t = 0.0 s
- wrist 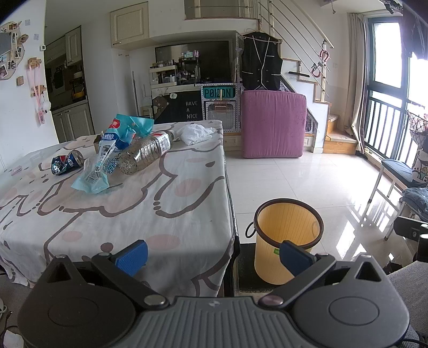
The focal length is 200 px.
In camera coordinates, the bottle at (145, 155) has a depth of 45 centimetres.
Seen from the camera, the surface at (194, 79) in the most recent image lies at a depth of 207 centimetres.
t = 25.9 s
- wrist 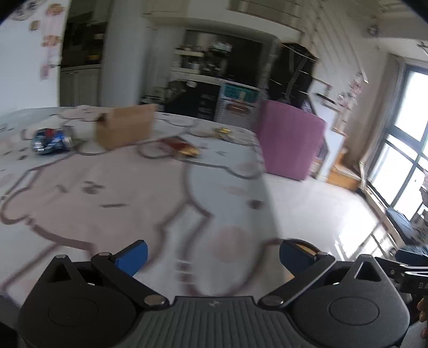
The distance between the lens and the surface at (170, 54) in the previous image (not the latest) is 211 centimetres.
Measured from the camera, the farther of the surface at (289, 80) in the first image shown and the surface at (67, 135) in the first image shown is the surface at (67, 135) in the first image shown.
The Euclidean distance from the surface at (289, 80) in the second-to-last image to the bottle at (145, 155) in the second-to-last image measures 215 centimetres.
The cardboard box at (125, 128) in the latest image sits 39 centimetres from the camera.
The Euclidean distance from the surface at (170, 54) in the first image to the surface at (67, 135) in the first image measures 185 centimetres.
